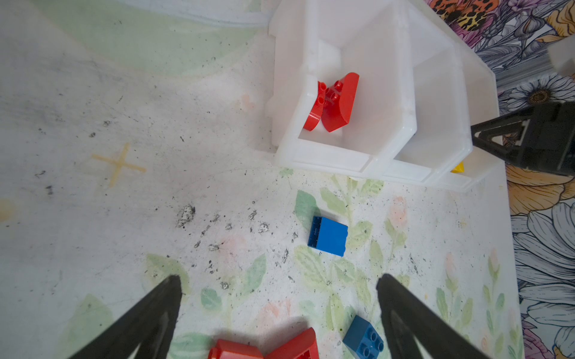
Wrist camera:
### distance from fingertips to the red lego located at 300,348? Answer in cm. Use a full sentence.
The red lego located at 300,348 is located 12.2 cm from the end effector's fingertips.

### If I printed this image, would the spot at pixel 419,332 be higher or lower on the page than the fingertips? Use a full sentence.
The spot at pixel 419,332 is lower in the image.

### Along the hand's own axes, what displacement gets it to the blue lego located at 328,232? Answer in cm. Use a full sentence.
In the end effector's frame, the offset from the fingertips to the blue lego located at 328,232 is 4.8 cm right, 5.6 cm down and 9.7 cm forward.

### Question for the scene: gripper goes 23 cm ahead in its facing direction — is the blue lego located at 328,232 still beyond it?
No.

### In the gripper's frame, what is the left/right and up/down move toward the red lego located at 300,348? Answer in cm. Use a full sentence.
To line the gripper up with the red lego located at 300,348 in its own frame, it should move 1.7 cm right and 11.7 cm down.

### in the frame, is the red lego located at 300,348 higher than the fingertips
No.

